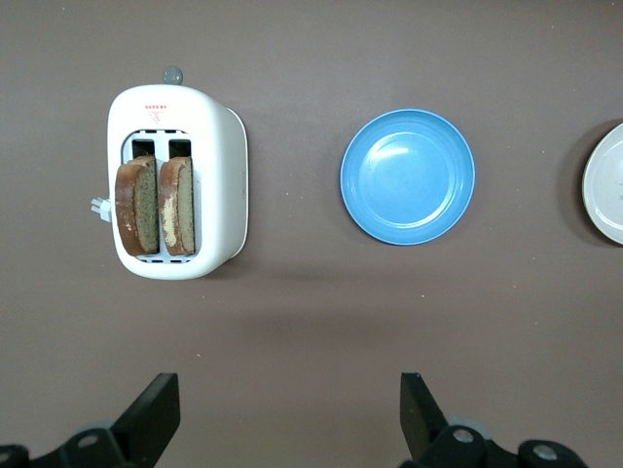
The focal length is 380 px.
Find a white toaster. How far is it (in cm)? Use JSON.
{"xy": [159, 121], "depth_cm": 40.8}
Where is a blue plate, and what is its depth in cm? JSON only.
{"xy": [407, 177], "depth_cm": 56.5}
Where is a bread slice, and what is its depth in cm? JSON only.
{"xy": [134, 184], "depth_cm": 37.3}
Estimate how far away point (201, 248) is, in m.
0.430
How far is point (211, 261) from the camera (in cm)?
44.0
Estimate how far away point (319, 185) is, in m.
0.577
